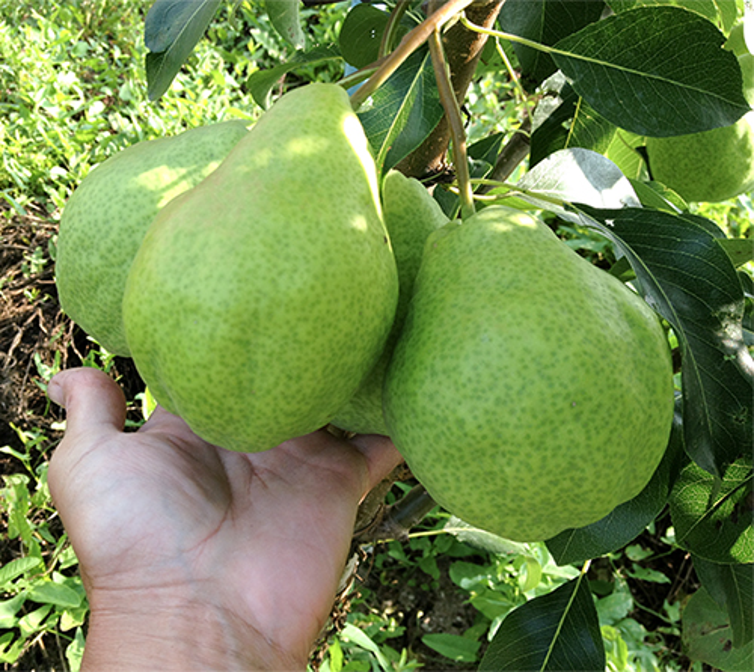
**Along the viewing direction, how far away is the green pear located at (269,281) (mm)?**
328 millimetres

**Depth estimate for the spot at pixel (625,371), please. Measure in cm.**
34.2 centimetres

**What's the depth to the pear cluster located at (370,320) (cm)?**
35.0 centimetres

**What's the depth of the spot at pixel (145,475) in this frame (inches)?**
17.6 inches

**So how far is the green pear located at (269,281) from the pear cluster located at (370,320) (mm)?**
40 millimetres

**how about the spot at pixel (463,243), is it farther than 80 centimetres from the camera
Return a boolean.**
false

